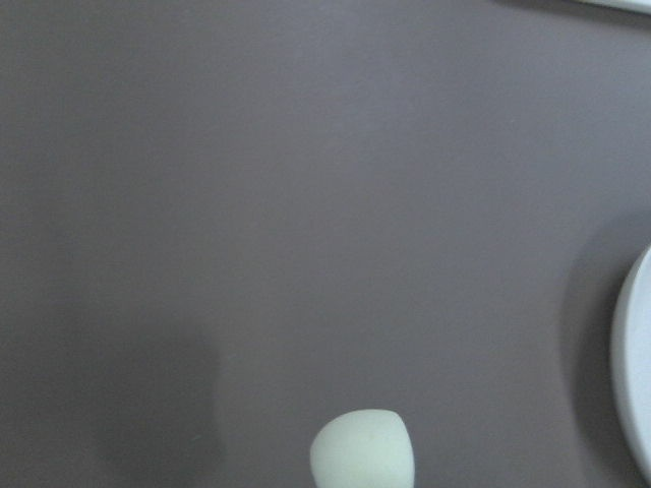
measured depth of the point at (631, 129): 31.8 centimeters
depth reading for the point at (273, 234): 23.3 centimeters
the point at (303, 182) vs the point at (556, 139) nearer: the point at (303, 182)
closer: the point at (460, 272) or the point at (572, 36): the point at (460, 272)
